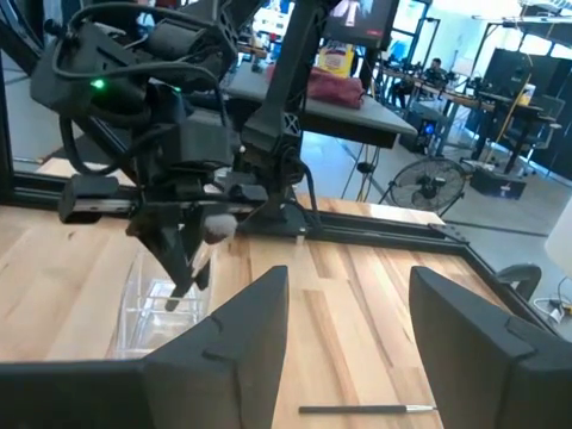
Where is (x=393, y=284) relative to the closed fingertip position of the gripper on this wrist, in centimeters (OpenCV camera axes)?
(14.3, 8.5, 45.9)

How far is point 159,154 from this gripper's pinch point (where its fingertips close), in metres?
0.264

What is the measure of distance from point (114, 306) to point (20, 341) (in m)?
0.084

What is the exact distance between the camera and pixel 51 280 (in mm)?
439

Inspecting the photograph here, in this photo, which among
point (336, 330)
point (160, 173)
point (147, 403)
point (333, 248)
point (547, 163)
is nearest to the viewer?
point (147, 403)

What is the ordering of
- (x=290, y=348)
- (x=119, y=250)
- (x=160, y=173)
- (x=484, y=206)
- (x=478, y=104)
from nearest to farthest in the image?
(x=160, y=173)
(x=290, y=348)
(x=119, y=250)
(x=484, y=206)
(x=478, y=104)

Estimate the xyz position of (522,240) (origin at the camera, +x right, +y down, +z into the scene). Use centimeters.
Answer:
(202.2, 21.8, 314.3)

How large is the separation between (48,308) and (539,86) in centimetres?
510.8

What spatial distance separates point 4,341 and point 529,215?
4.355 metres

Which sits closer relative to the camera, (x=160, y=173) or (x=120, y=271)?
(x=160, y=173)

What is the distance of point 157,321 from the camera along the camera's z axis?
403 millimetres

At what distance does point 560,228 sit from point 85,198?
1.311ft

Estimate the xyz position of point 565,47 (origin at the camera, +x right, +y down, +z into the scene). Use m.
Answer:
(3.277, -1.966, 4.269)

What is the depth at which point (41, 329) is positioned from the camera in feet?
1.241

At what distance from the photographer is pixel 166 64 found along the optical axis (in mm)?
334

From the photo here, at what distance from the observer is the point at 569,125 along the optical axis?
4.416 meters

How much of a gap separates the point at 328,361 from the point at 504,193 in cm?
431.9

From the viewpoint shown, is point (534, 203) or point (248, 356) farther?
point (534, 203)

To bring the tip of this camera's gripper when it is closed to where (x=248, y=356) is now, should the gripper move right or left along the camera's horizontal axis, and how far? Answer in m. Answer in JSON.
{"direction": "left", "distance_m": 0.025}

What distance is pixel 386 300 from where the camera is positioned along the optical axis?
20.73 inches

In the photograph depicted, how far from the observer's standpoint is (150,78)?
341mm

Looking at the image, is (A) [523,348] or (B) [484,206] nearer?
(A) [523,348]

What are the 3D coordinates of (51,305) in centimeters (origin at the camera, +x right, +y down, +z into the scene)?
(-23.5, 9.2, 40.8)

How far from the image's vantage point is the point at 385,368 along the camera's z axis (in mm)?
413

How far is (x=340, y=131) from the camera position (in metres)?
0.942

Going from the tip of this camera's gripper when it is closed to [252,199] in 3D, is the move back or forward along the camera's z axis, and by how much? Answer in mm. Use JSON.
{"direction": "forward", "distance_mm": 284}

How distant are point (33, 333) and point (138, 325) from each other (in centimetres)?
9.0
